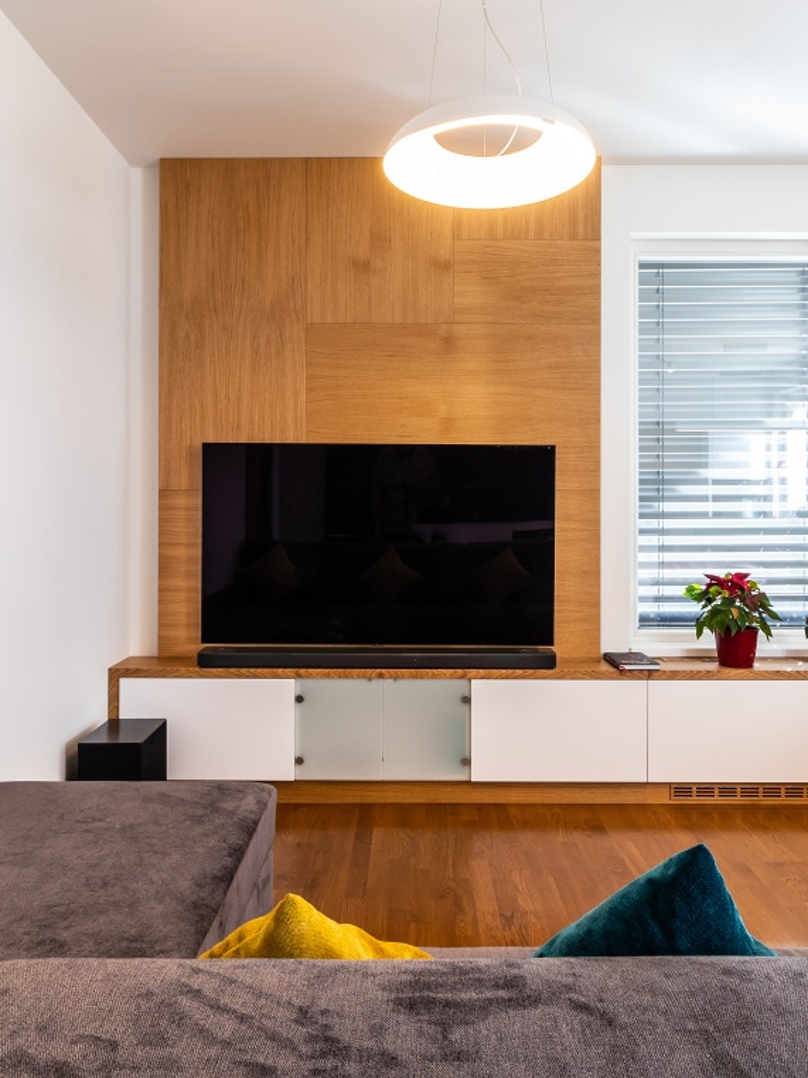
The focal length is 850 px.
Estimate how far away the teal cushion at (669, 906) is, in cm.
85.4
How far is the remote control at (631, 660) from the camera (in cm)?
360.0
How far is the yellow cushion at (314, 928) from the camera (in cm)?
86.4
